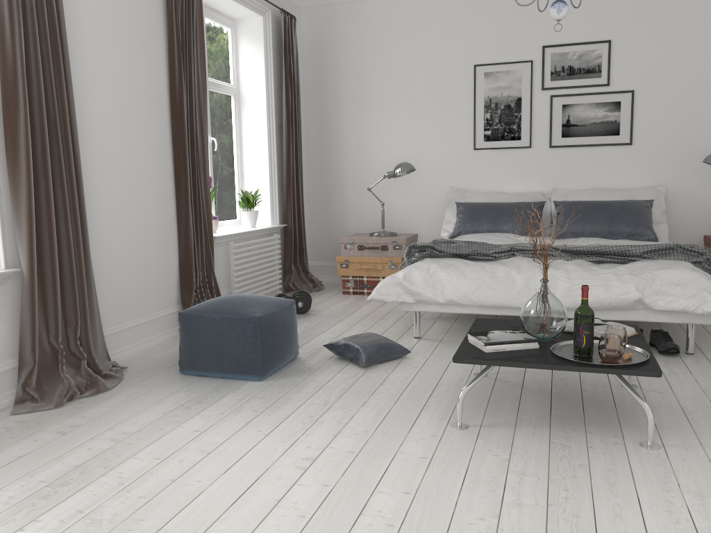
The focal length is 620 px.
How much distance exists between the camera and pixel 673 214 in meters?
5.60

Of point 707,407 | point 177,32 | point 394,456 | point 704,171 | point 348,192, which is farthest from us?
point 348,192

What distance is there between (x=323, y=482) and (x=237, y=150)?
168 inches

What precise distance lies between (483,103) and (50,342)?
175 inches

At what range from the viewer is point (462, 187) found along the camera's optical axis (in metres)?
6.16

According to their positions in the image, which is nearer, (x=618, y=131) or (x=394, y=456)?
(x=394, y=456)

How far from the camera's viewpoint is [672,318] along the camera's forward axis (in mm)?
3630

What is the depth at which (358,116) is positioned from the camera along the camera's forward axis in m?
6.39

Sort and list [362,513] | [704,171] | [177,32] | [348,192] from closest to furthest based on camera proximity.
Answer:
[362,513] → [177,32] → [704,171] → [348,192]

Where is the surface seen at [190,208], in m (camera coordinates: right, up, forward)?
(-1.18, 0.42, 4.42)

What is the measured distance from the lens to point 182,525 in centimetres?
195

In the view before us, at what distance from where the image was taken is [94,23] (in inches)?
142

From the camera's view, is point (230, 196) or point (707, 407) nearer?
point (707, 407)

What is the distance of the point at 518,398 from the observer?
3.03 meters

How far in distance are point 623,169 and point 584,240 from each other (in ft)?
3.32

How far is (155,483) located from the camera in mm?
2230

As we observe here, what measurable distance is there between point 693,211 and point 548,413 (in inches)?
145

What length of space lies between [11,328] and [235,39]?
369 cm

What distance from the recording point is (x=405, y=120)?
246 inches

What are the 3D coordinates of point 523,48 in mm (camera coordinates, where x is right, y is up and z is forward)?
(1588, 2060, 5807)

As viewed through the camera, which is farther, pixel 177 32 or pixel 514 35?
pixel 514 35

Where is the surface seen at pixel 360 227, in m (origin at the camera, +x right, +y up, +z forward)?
(0.06, 0.42, 6.55)

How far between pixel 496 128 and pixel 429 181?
82 cm
